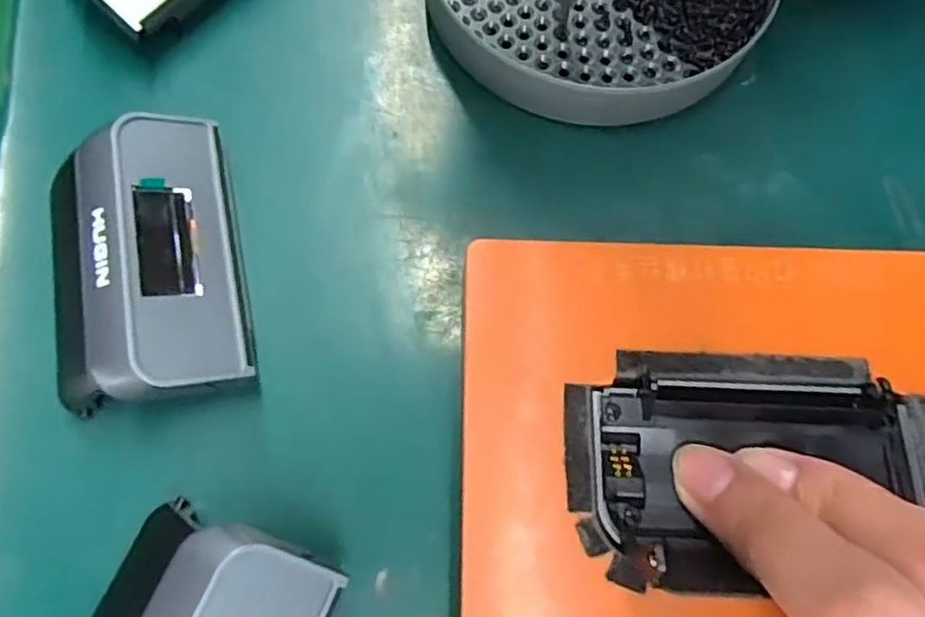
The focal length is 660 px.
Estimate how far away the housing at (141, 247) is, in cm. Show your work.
Edge pixels: (148, 114), (148, 401)
Real size ≈ 7.3 cm
Size in the image = 401 - 114 = 287 px
Depth = focal length · real size / size in the image = 660 · 7.3 / 287 = 16.8 cm
